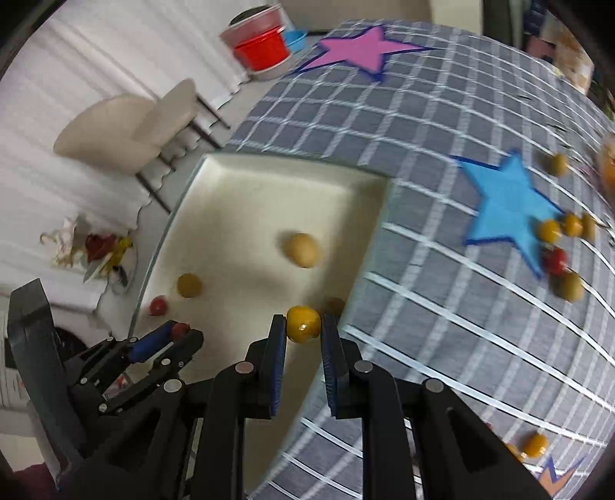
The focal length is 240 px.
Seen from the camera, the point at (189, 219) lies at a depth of 25 centimeters.
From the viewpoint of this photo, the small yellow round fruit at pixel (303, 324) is 11 centimeters away.
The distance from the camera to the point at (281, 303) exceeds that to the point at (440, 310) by 4 centimeters.
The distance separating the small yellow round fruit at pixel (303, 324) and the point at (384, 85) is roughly 29 centimeters.
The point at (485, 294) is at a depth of 14 centimeters.
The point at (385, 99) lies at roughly 21 centimeters from the camera.
